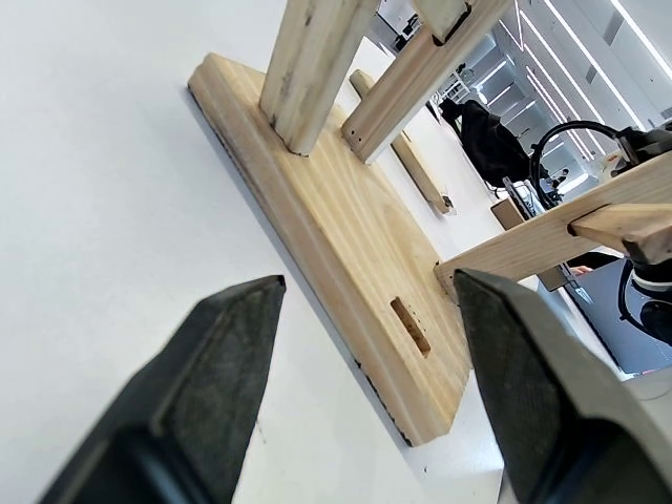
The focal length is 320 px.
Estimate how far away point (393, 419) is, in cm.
17.1
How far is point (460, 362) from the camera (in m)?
0.21
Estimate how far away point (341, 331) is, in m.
0.17
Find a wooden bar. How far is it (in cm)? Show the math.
Position in the image: (320, 34)
Endpoints: (274, 48), (343, 79)
Apparent size = √((343 - 274)² + (79 - 48)²) = 76 px
Actual size ≈ 4.1 cm
Distance = focal length × actual size / apparent size = 320 × 4.1 / 76 = 17.3 cm
